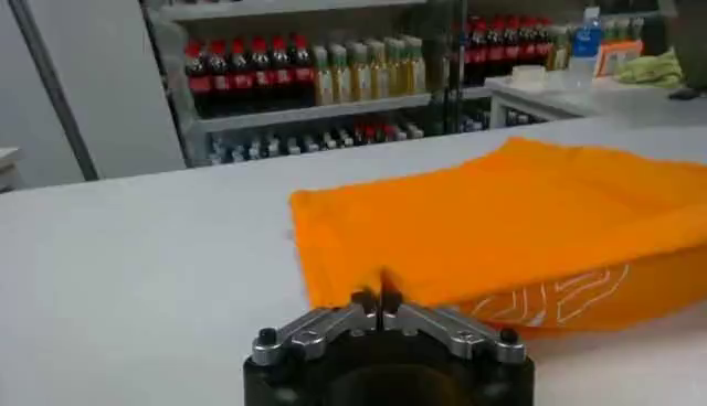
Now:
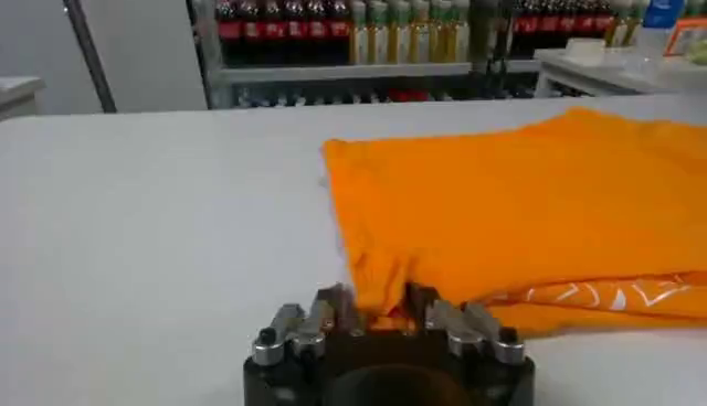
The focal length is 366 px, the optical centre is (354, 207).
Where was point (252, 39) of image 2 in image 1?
[222, 90]
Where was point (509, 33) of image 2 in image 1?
[461, 65]
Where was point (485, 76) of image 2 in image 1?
[444, 105]
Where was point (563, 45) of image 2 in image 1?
[510, 72]
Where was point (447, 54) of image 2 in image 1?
[407, 88]
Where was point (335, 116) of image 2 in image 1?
[302, 165]
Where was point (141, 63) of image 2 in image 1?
[116, 118]
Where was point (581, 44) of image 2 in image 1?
[524, 72]
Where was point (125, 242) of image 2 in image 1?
[117, 307]
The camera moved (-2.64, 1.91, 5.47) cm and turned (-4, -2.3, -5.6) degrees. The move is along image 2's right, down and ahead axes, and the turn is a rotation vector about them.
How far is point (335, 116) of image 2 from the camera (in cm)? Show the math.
In image 1: (302, 165)
Lens distortion: small
Without the rotation = (302, 165) rotated by (4, 2.3, 5.6) degrees = (322, 135)
Parallax in y = 135 - 116 = 19 px
Pixels from centre = 135 - 207 = -72 px
Depth = (focal length * move down - pixels from centre * move ahead) / parallax = (366 * 1.91 - (-72) * 5.47) / 19 = (699.06 - (-393.84)) / 19 = 1092.9 / 19 = 57.5 cm
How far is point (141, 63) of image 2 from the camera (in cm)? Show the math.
In image 1: (116, 118)
Lens distortion: small
Without the rotation = (116, 118) rotated by (4, 2.3, 5.6) degrees = (142, 71)
Parallax in y = 71 - 63 = 8 px, too small to triangulate
Depth by eye ≈ 168.9 cm
